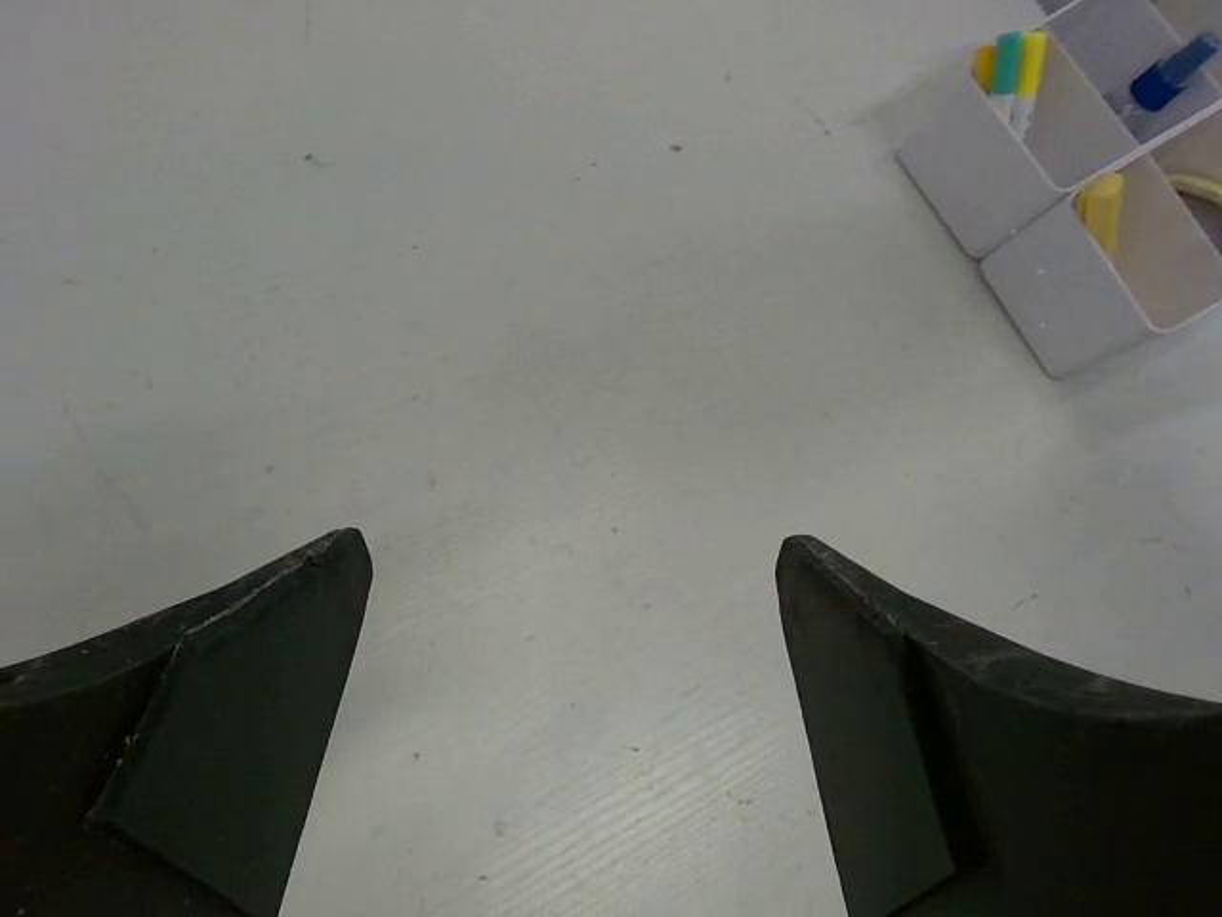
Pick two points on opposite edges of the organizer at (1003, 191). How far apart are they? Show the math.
Actual size ~ 17.0 cm
Edges: (1048, 60), (1198, 314)
Size in the image = sqrt((1198 - 1048)**2 + (314 - 60)**2) = 295 px
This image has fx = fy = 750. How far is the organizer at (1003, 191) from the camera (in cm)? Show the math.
Depth = focal length * actual size / size in the image = 750 * 17.0 / 295 = 43.2 cm
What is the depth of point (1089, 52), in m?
0.455
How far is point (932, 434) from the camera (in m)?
0.431
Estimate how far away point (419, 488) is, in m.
0.342
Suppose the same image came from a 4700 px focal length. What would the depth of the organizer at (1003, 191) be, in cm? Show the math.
Depth = focal length * actual size / size in the image = 4700 * 17.0 / 295 = 270.8 cm
